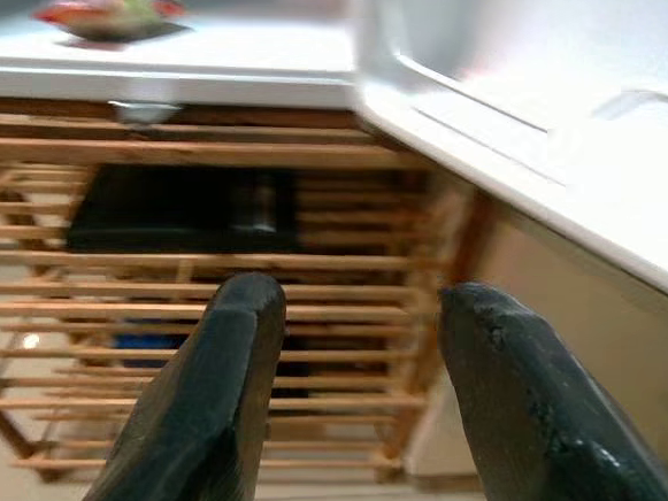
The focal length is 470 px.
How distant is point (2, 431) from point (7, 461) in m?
0.155

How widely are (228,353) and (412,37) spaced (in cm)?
21.2

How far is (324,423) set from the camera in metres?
0.859

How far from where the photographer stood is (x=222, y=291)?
8.6 cm

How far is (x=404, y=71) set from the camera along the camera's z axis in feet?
0.778

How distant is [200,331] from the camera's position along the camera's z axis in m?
0.071

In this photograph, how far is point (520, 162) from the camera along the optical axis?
0.676 feet

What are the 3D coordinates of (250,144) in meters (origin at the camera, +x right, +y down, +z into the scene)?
(-0.060, -0.076, 0.331)

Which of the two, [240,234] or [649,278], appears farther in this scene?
[240,234]

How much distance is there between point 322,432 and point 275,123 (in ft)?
2.197

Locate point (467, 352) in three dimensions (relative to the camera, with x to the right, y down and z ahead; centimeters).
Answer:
(2.5, 1.9, 8.7)

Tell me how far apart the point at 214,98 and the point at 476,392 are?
33.0cm

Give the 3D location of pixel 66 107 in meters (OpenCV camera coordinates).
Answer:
(-0.211, -0.113, 0.362)

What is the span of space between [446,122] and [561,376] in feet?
0.589

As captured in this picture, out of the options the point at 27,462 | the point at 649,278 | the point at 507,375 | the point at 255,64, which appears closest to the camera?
the point at 507,375

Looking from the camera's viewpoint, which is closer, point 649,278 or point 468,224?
point 649,278

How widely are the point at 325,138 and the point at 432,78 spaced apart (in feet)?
0.429

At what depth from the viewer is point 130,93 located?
353mm

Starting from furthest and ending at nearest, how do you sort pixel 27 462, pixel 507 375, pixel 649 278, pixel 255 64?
pixel 27 462
pixel 255 64
pixel 649 278
pixel 507 375

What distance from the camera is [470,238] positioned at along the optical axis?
433 mm

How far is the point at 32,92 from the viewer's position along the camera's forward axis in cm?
35.0

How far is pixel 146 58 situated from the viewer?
34.6cm

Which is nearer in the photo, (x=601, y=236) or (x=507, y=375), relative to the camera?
(x=507, y=375)
